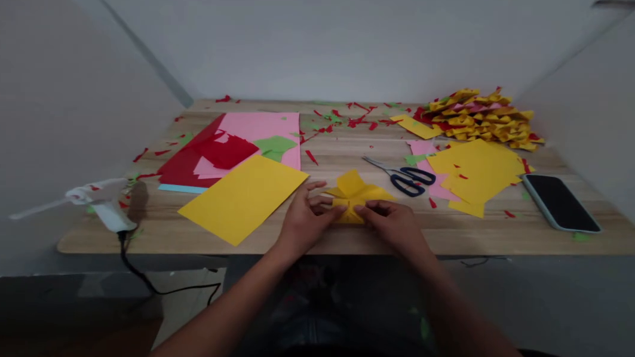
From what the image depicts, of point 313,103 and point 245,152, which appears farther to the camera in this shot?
point 313,103

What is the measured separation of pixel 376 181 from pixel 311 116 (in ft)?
1.09

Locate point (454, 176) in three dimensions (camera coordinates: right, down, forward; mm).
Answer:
(299, -7, 387)

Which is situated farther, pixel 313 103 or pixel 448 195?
pixel 313 103

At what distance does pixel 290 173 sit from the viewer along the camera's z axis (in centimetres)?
39.4

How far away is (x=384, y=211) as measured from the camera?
0.917 ft

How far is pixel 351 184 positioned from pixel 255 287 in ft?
0.66

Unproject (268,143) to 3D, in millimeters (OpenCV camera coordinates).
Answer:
(-116, -114, 465)

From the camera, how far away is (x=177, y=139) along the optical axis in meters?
0.50

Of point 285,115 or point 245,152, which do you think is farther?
point 285,115

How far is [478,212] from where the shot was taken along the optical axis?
331 mm

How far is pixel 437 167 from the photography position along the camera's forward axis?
40.4 centimetres

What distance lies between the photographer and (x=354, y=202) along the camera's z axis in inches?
11.38

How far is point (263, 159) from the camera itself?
42.9cm

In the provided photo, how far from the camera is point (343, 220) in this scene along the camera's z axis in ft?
0.94

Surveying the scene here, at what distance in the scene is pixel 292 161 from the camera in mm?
428

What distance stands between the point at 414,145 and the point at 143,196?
612mm

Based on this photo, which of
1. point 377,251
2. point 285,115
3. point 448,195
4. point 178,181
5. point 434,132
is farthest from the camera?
point 285,115

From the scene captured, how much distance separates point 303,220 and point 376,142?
34.4 centimetres

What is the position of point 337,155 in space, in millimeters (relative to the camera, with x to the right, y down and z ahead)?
(48, -73, 444)

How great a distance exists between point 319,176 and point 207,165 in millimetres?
242

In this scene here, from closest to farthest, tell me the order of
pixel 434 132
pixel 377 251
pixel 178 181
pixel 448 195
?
1. pixel 377 251
2. pixel 448 195
3. pixel 178 181
4. pixel 434 132

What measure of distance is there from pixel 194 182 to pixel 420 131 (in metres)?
0.57
